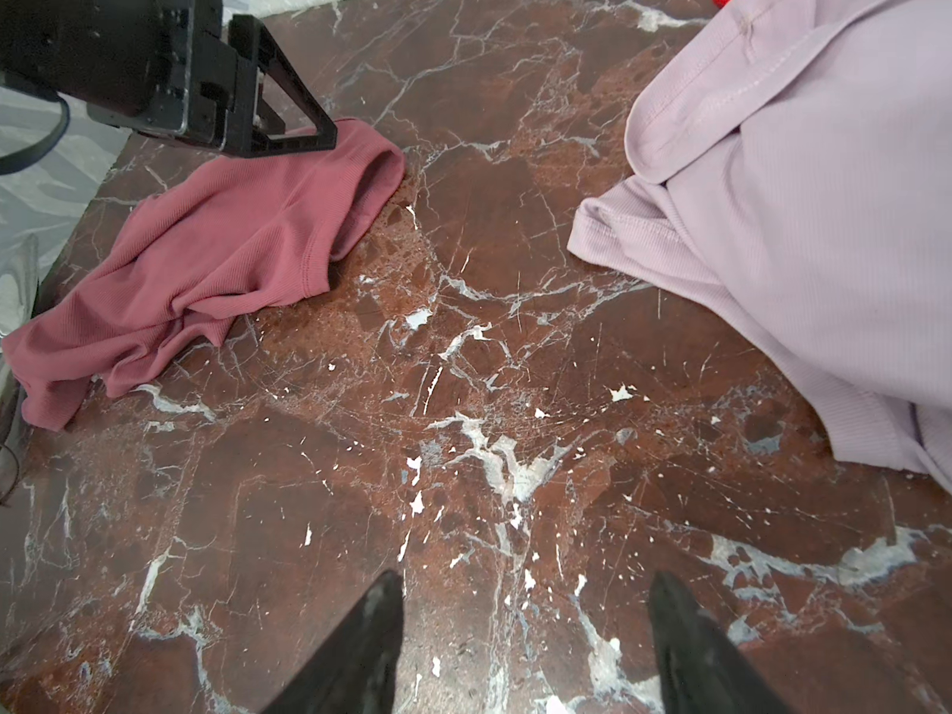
Question: What's the spacing between the jaw tips and the lilac cloth @ (891, 216)?
Answer: 7in

